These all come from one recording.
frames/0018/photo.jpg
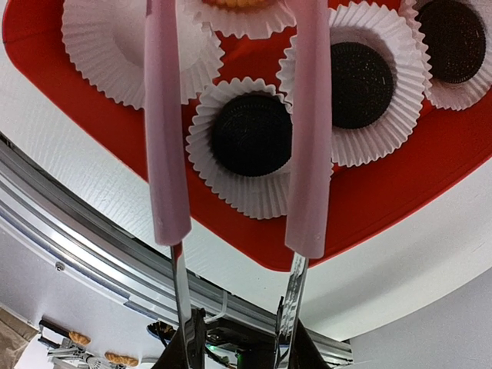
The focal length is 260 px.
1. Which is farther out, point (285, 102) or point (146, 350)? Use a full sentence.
Of point (285, 102) and point (146, 350), the more remote from the camera is point (146, 350).
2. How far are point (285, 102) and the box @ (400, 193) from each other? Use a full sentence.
In the real scene, point (285, 102) and the box @ (400, 193) are separated by 7.2 cm, point to point.
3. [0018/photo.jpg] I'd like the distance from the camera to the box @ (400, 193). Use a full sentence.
The image puts the box @ (400, 193) at a depth of 11.5 cm.
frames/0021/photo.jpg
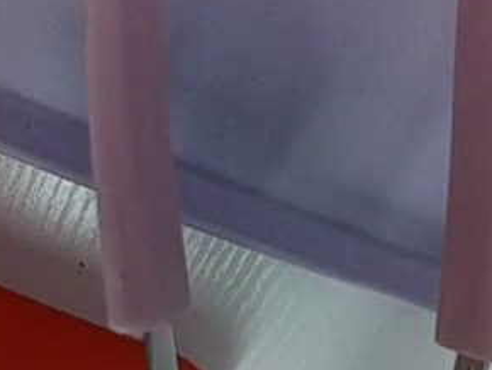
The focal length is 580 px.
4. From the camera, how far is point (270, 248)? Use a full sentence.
By my estimate, point (270, 248) is 14.1 cm from the camera.
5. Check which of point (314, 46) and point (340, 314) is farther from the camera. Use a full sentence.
As for point (314, 46) and point (340, 314), the farther away is point (340, 314).
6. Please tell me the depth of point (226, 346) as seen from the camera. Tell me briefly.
The distance between the lens and point (226, 346) is 17.1 cm.
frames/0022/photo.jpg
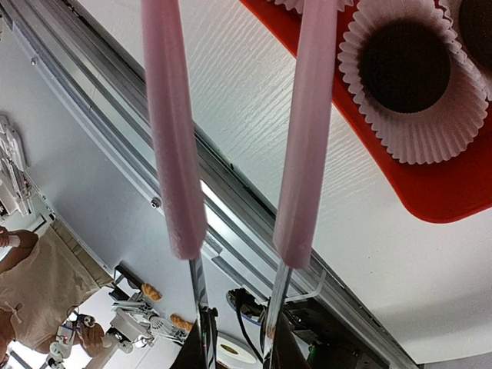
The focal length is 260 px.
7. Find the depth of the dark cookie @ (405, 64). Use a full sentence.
The dark cookie @ (405, 64) appears at a camera distance of 9.9 cm.
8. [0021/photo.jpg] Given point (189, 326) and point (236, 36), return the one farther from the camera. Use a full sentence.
Comparing point (189, 326) with point (236, 36), the object at greater depth is point (189, 326).
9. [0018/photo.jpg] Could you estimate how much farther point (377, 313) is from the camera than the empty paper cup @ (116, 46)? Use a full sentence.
Taking the empty paper cup @ (116, 46) as the reference, point (377, 313) is farther away by 18.4 cm.
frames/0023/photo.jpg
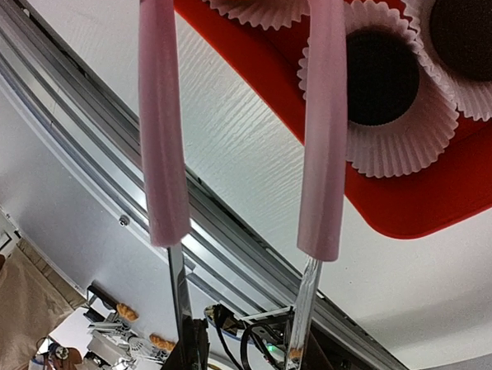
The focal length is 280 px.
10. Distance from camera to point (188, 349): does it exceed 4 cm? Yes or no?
yes
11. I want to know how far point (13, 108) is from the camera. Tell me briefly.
Point (13, 108) is at a depth of 24.3 cm.
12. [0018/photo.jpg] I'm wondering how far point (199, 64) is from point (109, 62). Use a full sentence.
Measured point to point, point (109, 62) and point (199, 64) are 4.7 cm apart.
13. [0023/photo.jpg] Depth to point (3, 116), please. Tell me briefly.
The depth at point (3, 116) is 26.5 cm.
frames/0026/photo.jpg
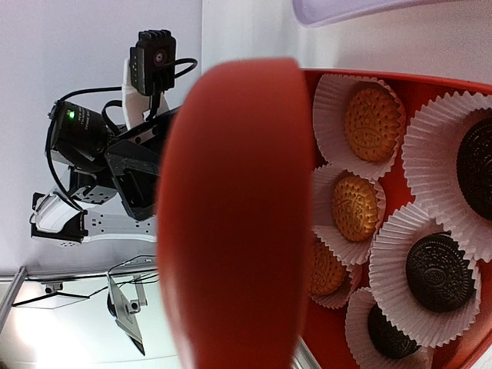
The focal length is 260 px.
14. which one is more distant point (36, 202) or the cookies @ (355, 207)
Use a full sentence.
In this photo, of point (36, 202) and the cookies @ (355, 207), the more distant one is point (36, 202).
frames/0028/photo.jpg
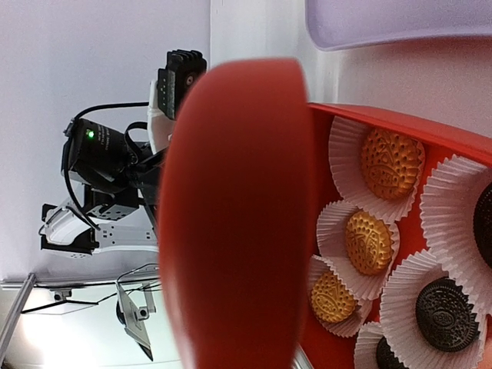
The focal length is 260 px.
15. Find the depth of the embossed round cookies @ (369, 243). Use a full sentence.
From where the picture was taken, the embossed round cookies @ (369, 243) are about 17.0 cm away.
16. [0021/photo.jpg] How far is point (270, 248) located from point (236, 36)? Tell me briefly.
The straight-line distance between point (270, 248) and point (236, 36) is 5.1 cm.
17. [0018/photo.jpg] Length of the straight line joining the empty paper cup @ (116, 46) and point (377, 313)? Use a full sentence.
As the crow flies, the empty paper cup @ (116, 46) to point (377, 313) is 40.0 cm.
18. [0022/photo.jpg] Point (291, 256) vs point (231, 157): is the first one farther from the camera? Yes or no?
no
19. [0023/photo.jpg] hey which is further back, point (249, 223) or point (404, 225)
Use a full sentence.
Of point (249, 223) and point (404, 225), the one farther from the camera is point (249, 223).
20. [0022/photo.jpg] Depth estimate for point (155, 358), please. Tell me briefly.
The camera is separated from point (155, 358) by 209.3 cm.
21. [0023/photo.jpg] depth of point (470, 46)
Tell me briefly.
In camera coordinates, point (470, 46) has a depth of 8.6 cm.
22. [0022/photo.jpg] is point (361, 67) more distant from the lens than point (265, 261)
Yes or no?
no
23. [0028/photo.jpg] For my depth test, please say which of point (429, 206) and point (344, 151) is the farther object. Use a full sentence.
Of point (429, 206) and point (344, 151), the one farther from the camera is point (344, 151).
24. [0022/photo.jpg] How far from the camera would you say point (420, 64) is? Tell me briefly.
The image puts point (420, 64) at a depth of 9.5 cm.
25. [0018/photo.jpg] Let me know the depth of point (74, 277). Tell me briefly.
The camera is separated from point (74, 277) by 24.1 cm.
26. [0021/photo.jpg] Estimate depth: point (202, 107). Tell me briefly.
Point (202, 107) sits 13.7 cm from the camera.
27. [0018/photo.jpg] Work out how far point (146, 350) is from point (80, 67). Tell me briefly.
Point (146, 350) and point (80, 67) are 46.9 cm apart.
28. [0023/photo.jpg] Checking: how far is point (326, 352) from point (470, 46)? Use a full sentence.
A straight line from point (326, 352) to point (470, 46) would be 31.3 cm long.
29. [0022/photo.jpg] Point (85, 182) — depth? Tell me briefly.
The range from the camera to point (85, 182) is 34.3 cm.
